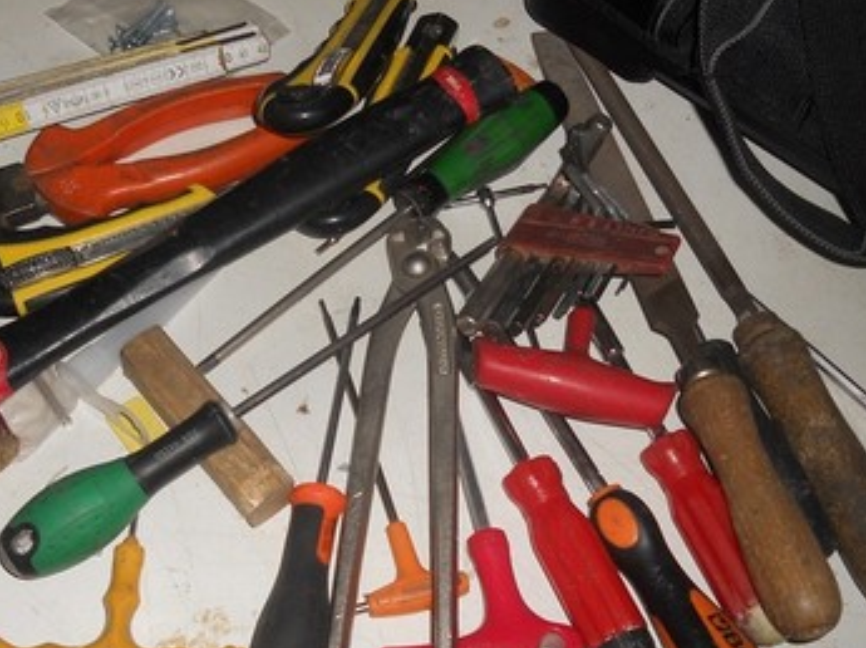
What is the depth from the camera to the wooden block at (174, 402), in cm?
46.5
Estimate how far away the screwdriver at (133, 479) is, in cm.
45.6
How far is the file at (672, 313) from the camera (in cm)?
50.4
